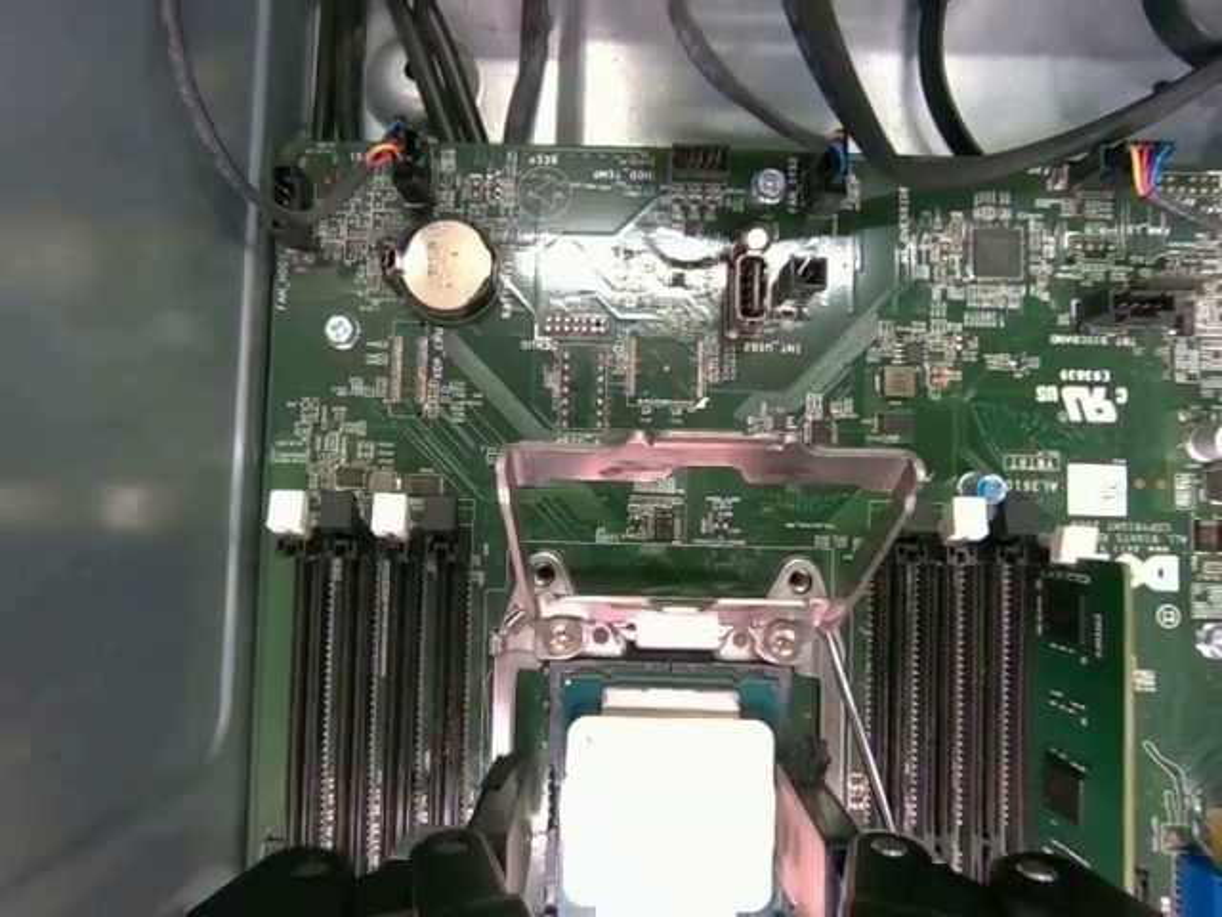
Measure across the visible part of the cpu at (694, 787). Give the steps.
True span ≈ 4.4 cm
Opposite edges: (554, 784), (773, 790)
Span in the image = √((773 − 554)² + (790 − 784)²) = 219 px
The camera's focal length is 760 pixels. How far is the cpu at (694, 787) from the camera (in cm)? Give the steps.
Depth = focal length × true span ÷ span in the image = 760 × 4.4 ÷ 219 = 15.3 cm
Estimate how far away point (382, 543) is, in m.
0.160
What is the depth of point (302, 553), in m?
0.157
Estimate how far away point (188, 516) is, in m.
0.143
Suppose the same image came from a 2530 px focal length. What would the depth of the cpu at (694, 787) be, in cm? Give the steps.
Depth = focal length × true span ÷ span in the image = 2530 × 4.4 ÷ 219 = 50.8 cm
